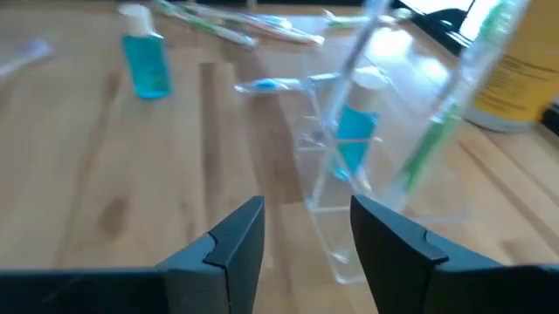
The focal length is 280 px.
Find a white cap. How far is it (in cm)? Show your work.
Pixel: (136, 13)
Edges: (124, 23), (150, 14)
Apparent size = sqrt((150 - 124)^2 + (23 - 14)^2) = 28 px
Physical size ≈ 2.3 cm
Distance from the camera = focal length * physical size / apparent size = 280 * 2.3 / 28 = 23.0 cm
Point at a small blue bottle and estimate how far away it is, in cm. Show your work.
Pixel: (142, 40)
Edges: (125, 54), (163, 47)
Apparent size = sqrt((163 - 125)^2 + (54 - 47)^2) = 39 px
Physical size ≈ 3.4 cm
Distance from the camera = focal length * physical size / apparent size = 280 * 3.4 / 39 = 24.4 cm
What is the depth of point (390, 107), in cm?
33.4
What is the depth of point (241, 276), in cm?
7.0
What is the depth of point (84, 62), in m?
0.331
